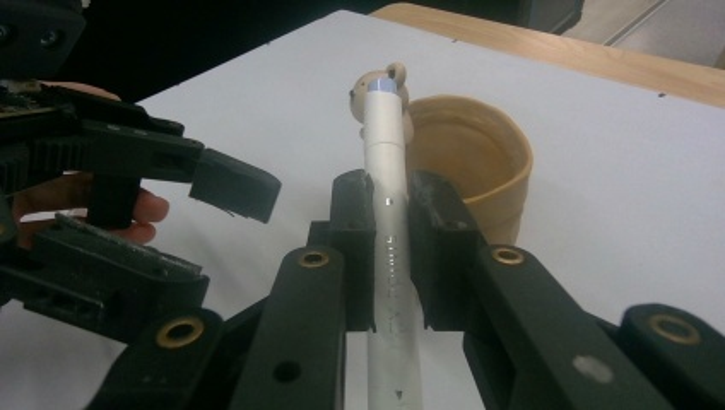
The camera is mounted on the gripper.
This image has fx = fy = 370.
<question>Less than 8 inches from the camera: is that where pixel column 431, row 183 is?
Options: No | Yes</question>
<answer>Yes</answer>
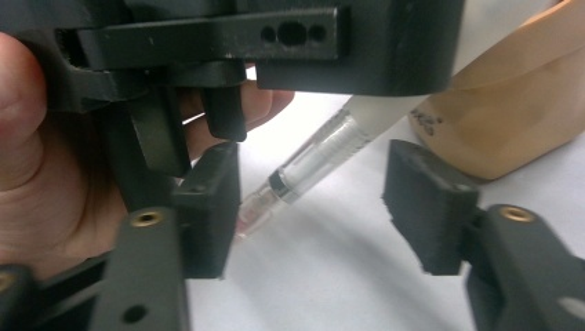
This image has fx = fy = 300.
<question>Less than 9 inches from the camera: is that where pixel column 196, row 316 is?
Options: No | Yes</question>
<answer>Yes</answer>
